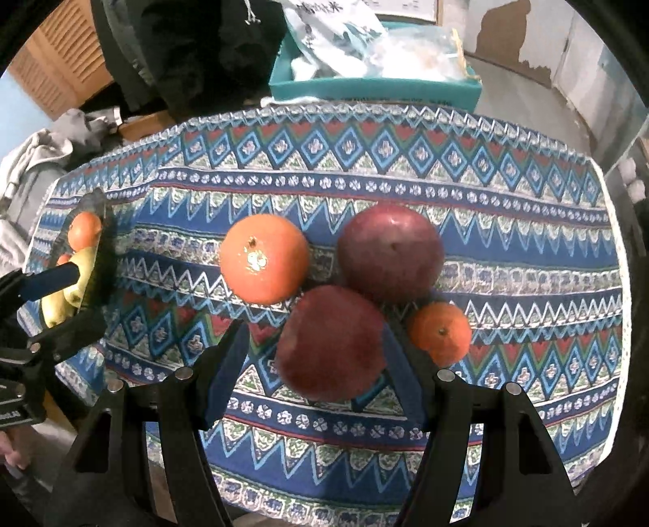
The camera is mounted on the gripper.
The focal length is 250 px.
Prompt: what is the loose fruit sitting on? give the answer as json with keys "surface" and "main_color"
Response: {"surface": "patterned cloth on a table", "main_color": "blue"}

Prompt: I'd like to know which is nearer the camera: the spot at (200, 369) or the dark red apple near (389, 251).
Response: spot at (200, 369)

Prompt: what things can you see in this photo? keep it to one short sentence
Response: there's a patterned cloth with orange and dark red round fruit on it, a dark bowl of fruit, a teal bin with bags in it, and black gripper fingers.

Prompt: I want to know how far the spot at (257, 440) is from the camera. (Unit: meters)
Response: 0.156

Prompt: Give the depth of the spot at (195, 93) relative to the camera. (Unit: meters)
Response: 0.424

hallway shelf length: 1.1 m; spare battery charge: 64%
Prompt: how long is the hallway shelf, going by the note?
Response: 1.1 m

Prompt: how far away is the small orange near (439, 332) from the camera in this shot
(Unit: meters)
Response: 0.137

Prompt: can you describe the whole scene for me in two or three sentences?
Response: a black gripper is reaching over a table covered with a blue patterned cloth, where some orange and dark red fruit sit close together. a dark bowl with more fruit is off to the left. behind the table there's a teal bin with plastic bags in it, plus some dark clothing and other household clutter.

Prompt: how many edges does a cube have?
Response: a cube has 12 edges.

